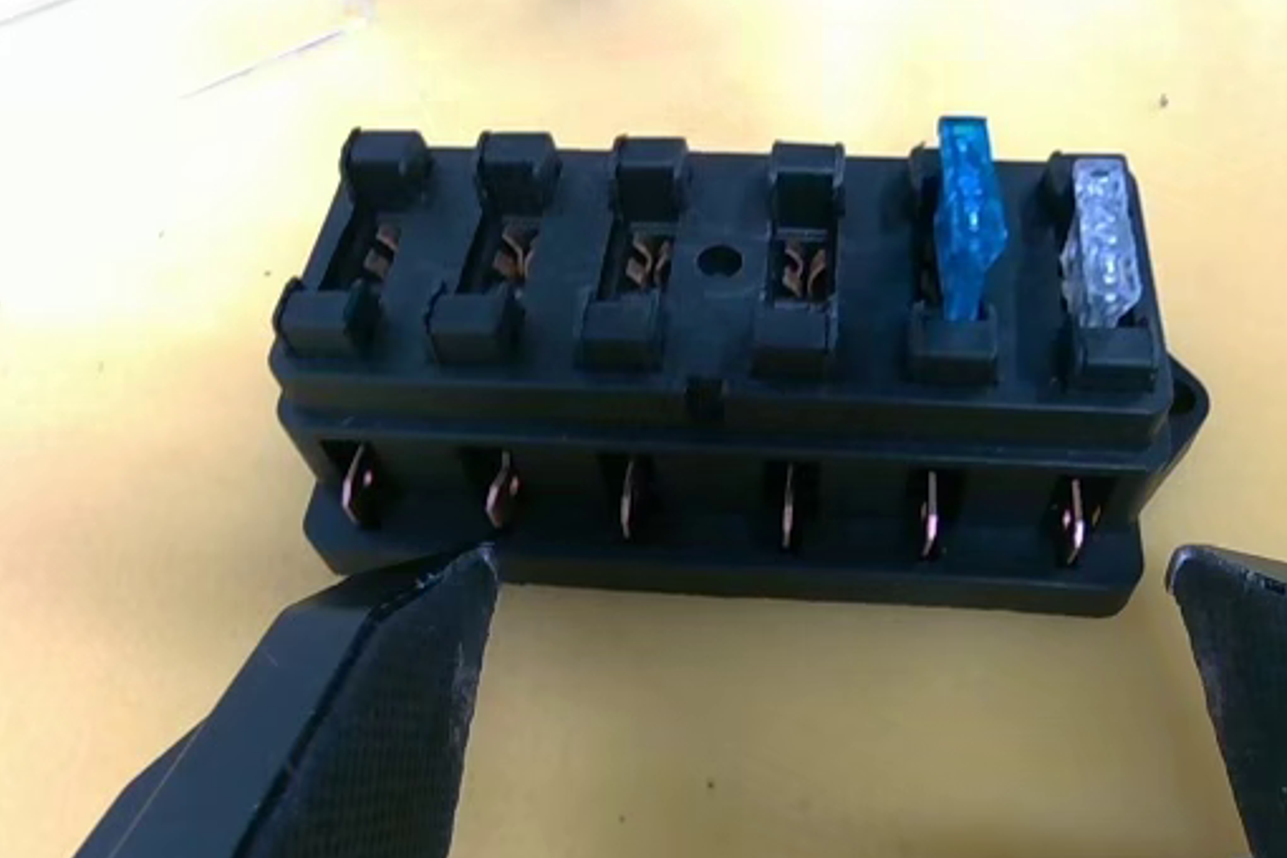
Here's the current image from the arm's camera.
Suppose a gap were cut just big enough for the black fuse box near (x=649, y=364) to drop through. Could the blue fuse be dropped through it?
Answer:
yes
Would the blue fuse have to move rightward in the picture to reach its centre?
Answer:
no
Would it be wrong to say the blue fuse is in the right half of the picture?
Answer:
no
